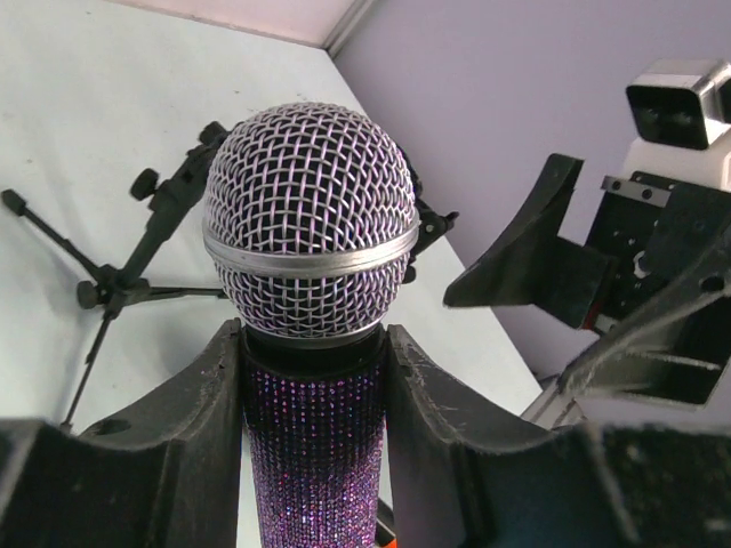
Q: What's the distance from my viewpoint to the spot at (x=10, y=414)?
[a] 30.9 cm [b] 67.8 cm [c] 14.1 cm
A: [a] 30.9 cm
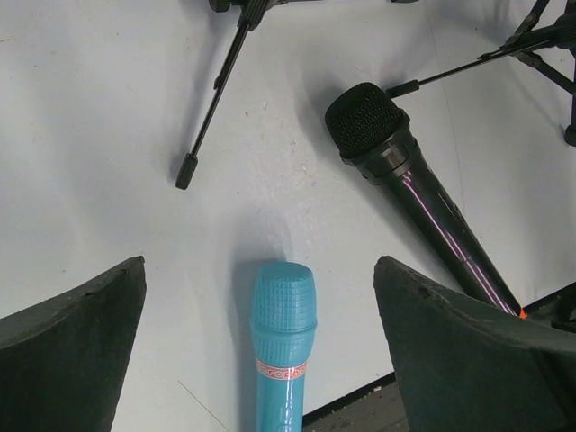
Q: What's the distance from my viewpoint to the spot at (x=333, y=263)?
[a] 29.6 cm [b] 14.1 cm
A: [a] 29.6 cm
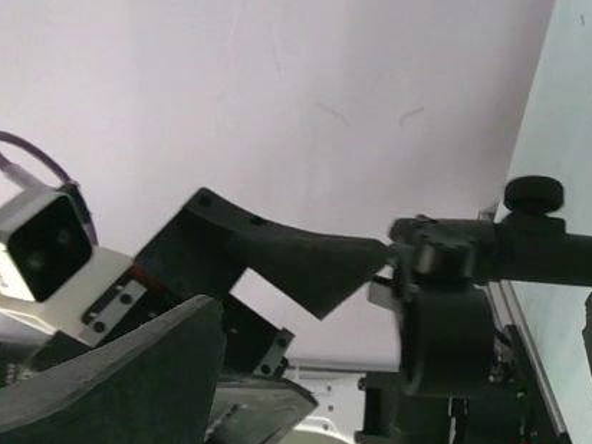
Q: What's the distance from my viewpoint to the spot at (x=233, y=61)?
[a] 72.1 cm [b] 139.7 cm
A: [a] 72.1 cm
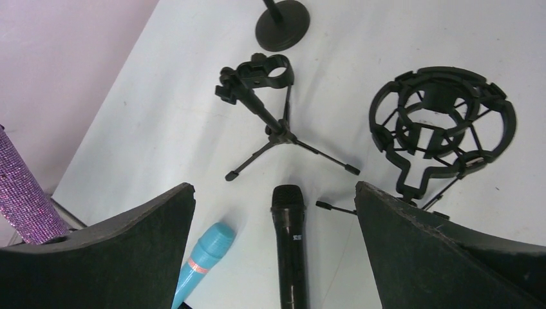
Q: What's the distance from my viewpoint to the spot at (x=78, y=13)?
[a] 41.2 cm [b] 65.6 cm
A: [b] 65.6 cm
